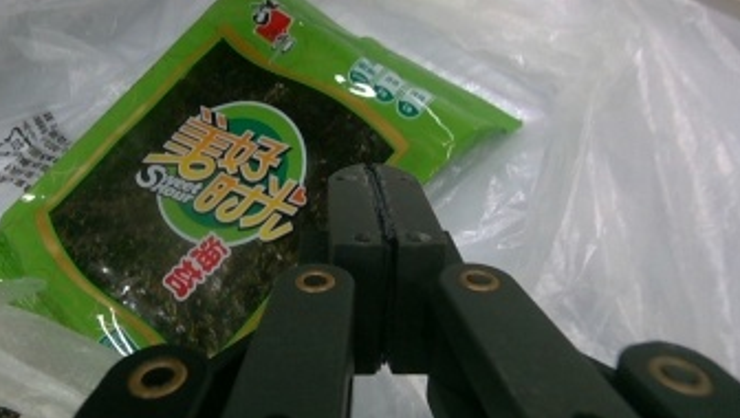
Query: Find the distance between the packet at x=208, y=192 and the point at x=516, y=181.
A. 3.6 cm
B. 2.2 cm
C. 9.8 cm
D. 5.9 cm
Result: C
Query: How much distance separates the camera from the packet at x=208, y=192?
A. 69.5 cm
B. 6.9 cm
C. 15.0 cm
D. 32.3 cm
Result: C
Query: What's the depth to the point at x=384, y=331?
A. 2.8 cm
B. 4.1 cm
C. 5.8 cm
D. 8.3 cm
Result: D
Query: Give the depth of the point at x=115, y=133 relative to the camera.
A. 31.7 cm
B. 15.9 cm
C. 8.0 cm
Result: B
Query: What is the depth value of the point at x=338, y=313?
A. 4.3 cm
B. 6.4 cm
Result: B
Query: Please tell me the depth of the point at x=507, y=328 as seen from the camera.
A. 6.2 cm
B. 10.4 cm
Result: A
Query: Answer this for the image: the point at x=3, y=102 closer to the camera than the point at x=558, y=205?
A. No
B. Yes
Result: A
